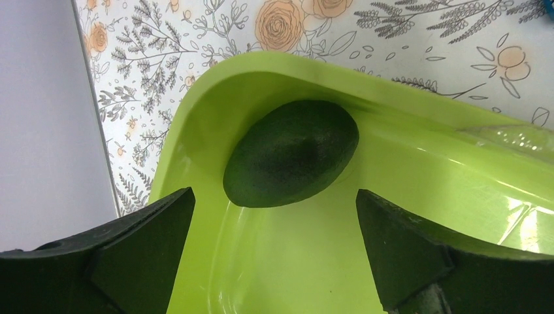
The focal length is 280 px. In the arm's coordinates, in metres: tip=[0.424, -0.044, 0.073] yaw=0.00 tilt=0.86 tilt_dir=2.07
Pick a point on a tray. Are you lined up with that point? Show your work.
Tray: pixel (274, 261)
Spot straight below the gripper: (280, 192)
Offset right in the image ≈ -0.036 m
Offset up in the image ≈ -0.076 m
Image right, in the arm's axes = (cos(yaw), sin(yaw)) = (cos(0.00), sin(0.00)) = (1.000, 0.000)
Image up, in the arm's axes = (-sin(yaw), cos(yaw)) = (0.000, 1.000)
Move = offset right × image right + offset up × image up = -0.036 × (1.000, 0.000) + (-0.076) × (0.000, 1.000) = (-0.036, -0.076) m
Goal = tip + move = (0.424, -0.044) + (-0.036, -0.076) = (0.388, -0.120) m
Distance to move = √((-0.036)² + (-0.076)²) = 0.084 m
Lined up (within 0.02 m)? 0.084 ≥ 0.02, so no
